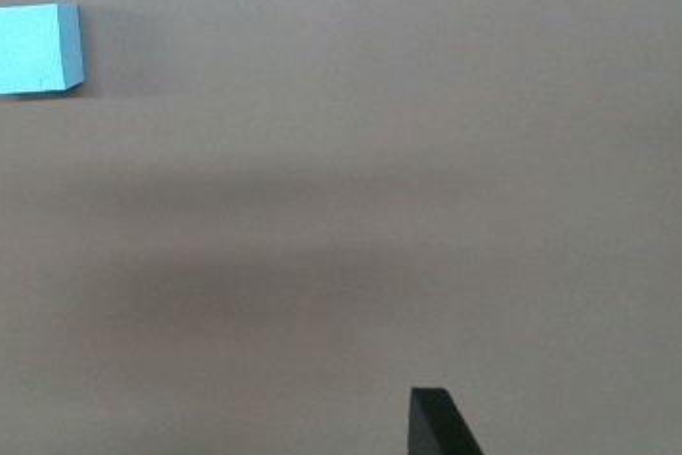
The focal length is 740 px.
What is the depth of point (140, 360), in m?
0.61
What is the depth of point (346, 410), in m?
0.61
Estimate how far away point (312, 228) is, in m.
0.59
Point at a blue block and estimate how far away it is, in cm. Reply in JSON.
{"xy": [29, 46], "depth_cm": 50.9}
